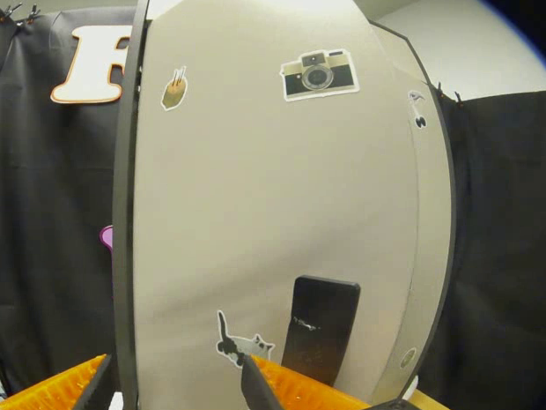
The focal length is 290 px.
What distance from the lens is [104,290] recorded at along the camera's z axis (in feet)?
1.78

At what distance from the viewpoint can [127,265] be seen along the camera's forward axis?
0.809 feet

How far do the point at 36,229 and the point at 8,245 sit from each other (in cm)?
8.6

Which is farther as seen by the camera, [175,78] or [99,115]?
[99,115]

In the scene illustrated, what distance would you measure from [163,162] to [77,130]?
1.489 feet

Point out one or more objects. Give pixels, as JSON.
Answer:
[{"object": "black handle", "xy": [319, 331]}, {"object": "cat sticker", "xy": [241, 346]}]

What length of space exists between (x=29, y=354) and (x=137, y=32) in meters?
0.82

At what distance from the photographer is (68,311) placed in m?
0.49

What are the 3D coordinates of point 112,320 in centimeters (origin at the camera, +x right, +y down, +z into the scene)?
(-37.7, 32.1, 54.8)

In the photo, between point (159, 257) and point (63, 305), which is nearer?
point (159, 257)

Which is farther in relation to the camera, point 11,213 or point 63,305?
point 63,305

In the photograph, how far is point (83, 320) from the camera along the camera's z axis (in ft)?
1.67

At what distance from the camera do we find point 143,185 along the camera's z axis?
0.25 m

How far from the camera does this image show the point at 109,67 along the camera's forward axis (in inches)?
20.72

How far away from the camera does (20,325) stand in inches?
15.93

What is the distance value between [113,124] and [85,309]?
1.673 feet

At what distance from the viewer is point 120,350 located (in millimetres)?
240

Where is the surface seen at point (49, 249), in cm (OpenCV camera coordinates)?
(-49.6, 10.4, 48.0)
